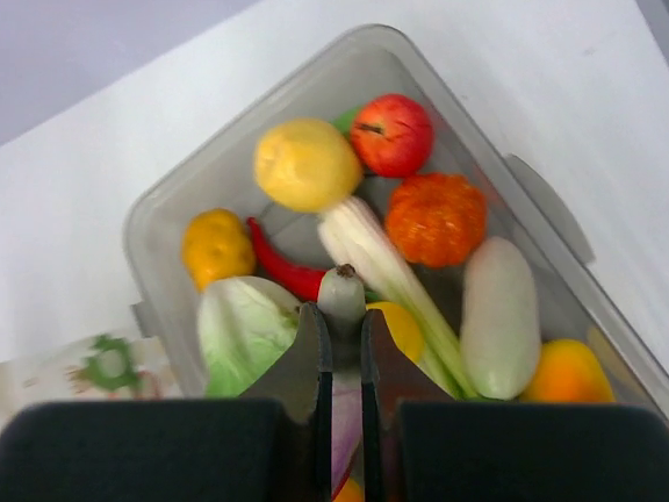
**Give the 3D distance separating point (337, 48) and point (655, 322). Reply in plain English.**
Measured in 3D, the distance from point (337, 48) to point (655, 322) is 0.334m.

**closest to cam between point (146, 244) and point (217, 43)? Reply in plain English.**
Comparing point (146, 244) and point (217, 43), the smaller distance from the camera belongs to point (146, 244).

**I'm wondering how far point (612, 195) is from point (506, 336). Reply in plain English.**
Measured point to point, point (506, 336) and point (612, 195) are 0.162m apart.

**Distance from point (590, 241) to point (217, 43)? Reply in plain English.**
distance from point (217, 43) to point (590, 241) is roughly 0.452m

**What's the range from the camera to point (506, 336)? Reply in plain English.**
Point (506, 336) is at a depth of 0.307m.

**How much distance separates the camera from point (590, 241)? Reply in plain English.**
The distance from the camera to point (590, 241) is 0.363m.

